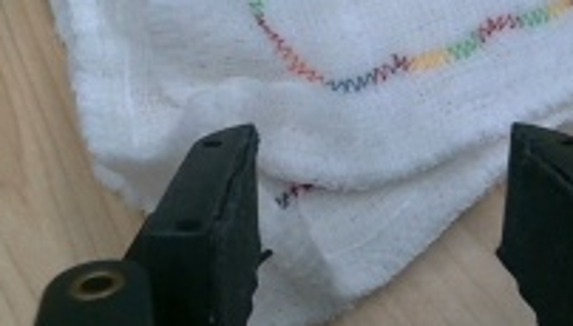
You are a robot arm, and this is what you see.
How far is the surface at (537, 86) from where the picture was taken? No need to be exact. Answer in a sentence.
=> The estimated depth of the surface at (537, 86) from the camera is 15 cm.
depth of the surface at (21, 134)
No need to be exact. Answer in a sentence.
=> Relative to the camera, the surface at (21, 134) sits at a depth of 16 cm.
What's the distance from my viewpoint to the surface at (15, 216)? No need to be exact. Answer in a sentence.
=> The depth of the surface at (15, 216) is 15 cm.
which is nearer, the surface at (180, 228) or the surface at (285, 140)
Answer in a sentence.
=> Of the surface at (285, 140) and the surface at (180, 228), the one nearer the lens is the surface at (180, 228).
